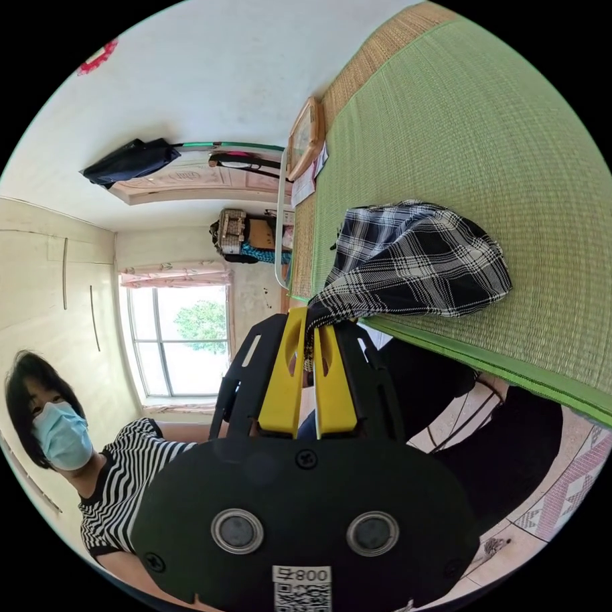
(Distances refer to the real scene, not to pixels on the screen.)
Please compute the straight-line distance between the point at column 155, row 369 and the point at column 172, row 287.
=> They're about 1.84 meters apart.
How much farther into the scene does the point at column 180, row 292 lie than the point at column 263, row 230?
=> 0.55 meters farther.
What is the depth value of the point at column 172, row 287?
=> About 2.58 meters.
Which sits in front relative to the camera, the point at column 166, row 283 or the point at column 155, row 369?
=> It looks like the point at column 166, row 283 is nearer.
